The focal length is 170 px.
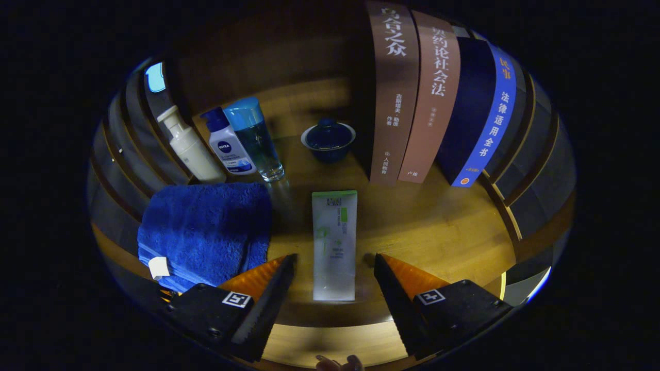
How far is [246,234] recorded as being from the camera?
0.143 metres

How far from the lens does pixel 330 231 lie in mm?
178

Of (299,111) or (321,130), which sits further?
(299,111)

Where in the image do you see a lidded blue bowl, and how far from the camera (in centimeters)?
(328, 139), 20.4 centimeters

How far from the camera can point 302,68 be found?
0.195 meters

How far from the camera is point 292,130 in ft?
1.004

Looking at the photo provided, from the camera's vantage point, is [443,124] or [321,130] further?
[321,130]

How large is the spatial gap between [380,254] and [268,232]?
12.5cm

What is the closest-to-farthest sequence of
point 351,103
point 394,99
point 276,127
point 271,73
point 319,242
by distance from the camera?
point 394,99 → point 319,242 → point 271,73 → point 351,103 → point 276,127

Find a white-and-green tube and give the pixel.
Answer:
(333,241)

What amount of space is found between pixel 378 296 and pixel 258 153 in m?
0.230

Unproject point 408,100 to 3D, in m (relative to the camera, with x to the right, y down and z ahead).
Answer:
(0.060, -0.086, 0.107)

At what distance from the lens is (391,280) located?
0.095 m

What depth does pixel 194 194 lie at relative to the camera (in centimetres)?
14.6

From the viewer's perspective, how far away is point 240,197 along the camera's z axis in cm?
15.0

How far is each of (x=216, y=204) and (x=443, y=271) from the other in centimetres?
24.6

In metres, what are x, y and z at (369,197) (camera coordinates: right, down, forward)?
(0.044, 0.007, 0.202)

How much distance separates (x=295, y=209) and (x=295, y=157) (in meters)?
0.112

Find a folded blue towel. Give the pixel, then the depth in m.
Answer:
(207, 226), 0.123 m

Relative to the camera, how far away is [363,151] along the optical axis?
25.5cm

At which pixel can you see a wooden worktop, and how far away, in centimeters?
(438, 226), 16.5 centimeters
